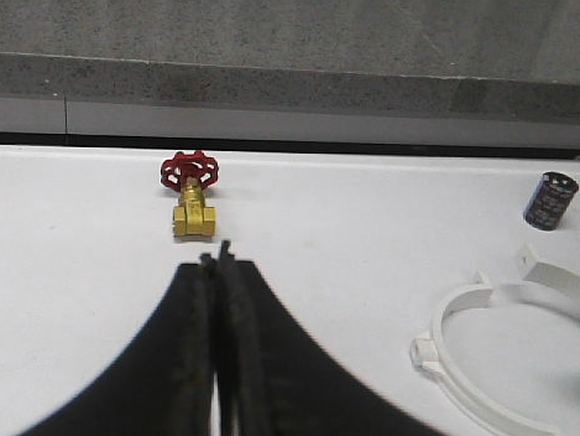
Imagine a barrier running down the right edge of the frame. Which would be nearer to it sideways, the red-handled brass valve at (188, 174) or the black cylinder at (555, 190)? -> The black cylinder.
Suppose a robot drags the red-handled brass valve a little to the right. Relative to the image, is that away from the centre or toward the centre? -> Toward the centre.
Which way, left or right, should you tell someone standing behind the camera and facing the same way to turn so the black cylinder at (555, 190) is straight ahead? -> Right.
